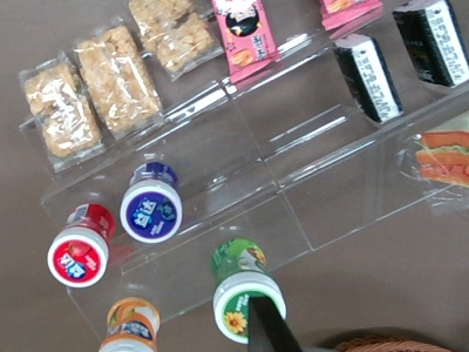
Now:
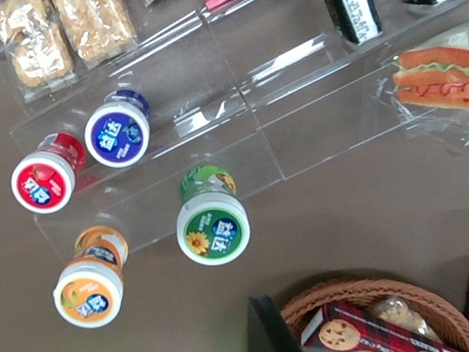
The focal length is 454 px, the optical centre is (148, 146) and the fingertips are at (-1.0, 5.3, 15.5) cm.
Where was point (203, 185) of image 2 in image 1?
[236, 263]
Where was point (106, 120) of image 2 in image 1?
[141, 199]
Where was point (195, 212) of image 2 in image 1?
[232, 294]
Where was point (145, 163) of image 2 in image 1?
[178, 237]
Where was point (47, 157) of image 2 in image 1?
[82, 234]
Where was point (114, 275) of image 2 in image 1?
out of view
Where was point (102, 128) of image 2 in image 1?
[137, 207]
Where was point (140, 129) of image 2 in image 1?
[173, 207]
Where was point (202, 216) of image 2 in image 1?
[239, 297]
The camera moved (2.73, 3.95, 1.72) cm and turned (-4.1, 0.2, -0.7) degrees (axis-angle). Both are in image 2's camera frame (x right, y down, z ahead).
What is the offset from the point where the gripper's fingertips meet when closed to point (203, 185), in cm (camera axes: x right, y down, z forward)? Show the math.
Match in image 1: (236, 263)
Lens distortion: small
Corrected for the turn = (236, 263) rotated by (4.1, -0.2, 0.7) degrees = (232, 230)
Shift in y = 230 - 185 = 45 px
Pixels from centre = 230 - 146 = 84 px
Depth = (focal length × move down - pixels from centre × move ahead) / shift = (454 × 3.95 - 84 × 1.72) / 45 = (1793.3 - 144.48) / 45 = 1648.82 / 45 = 36.6 cm
Right of the camera = (x - centre x) × depth / focal length = (203 - 148) × 36.6 / 454 = 4.4 cm
Down from the camera = (y - centre y) × depth / focal length = (185 - 146) × 36.6 / 454 = 3.1 cm
From the fingertips = (right, down, depth) - fingertips = (4.4, 3.1, 36.6) - (-1.0, 5.3, 15.5) = (5.4, -2.2, 21.1) cm
Between the fingers? no
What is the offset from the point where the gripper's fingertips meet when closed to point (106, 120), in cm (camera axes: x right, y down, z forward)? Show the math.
Match in image 1: (141, 199)
Lens distortion: small
Corrected for the turn = (141, 199) rotated by (4.1, -0.2, 0.7) degrees = (139, 166)
Shift in y = 166 - 120 = 46 px
Pixels from centre = 166 - 146 = 20 px
Depth = (focal length × move down - pixels from centre × move ahead) / shift = (454 × 3.95 - 20 × 1.72) / 46 = (1793.3 - 34.4) / 46 = 1758.9 / 46 = 38.2 cm
Right of the camera = (x - centre x) × depth / focal length = (106 - 148) × 38.2 / 454 = -3.5 cm
Down from the camera = (y - centre y) × depth / focal length = (120 - 146) × 38.2 / 454 = -2.2 cm
From the fingertips = (right, down, depth) - fingertips = (-3.5, -2.2, 38.2) - (-1.0, 5.3, 15.5) = (-2.5, -7.5, 22.7) cm
Between the fingers? no
